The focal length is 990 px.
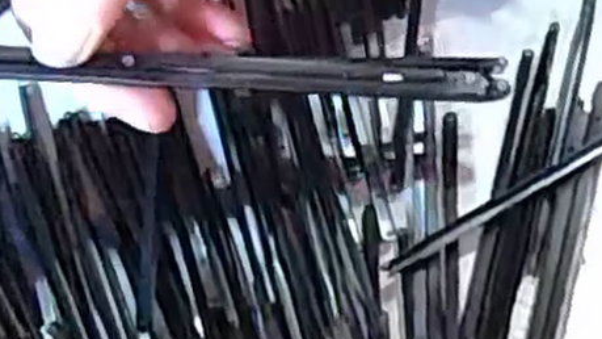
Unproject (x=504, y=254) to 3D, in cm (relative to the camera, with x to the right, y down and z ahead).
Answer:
(5.3, 2.2, 25.9)

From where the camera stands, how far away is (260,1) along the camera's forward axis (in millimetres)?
297

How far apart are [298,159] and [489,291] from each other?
6.3 centimetres

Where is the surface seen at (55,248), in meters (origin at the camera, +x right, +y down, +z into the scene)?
(-0.066, 0.021, 0.264)

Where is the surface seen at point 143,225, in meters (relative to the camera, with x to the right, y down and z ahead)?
(-0.042, 0.015, 0.265)

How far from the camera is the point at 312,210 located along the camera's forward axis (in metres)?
0.268

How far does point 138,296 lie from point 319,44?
0.306 feet

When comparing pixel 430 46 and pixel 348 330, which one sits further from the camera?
pixel 430 46

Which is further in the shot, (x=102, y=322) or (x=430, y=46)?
(x=430, y=46)

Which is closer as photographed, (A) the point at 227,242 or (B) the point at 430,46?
(A) the point at 227,242

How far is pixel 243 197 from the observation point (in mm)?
269

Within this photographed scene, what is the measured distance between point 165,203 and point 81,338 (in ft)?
0.139

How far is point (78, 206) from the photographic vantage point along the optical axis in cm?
26.9

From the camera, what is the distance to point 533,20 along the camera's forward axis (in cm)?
29.2

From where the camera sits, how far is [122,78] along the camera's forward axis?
0.240m

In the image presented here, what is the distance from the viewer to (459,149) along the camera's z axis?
10.90 inches

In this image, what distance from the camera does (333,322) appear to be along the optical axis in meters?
0.251

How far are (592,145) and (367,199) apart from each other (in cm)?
6.1

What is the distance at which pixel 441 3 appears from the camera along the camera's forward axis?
11.74 inches

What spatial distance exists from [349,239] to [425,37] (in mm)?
68

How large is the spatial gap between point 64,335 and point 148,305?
2.2cm
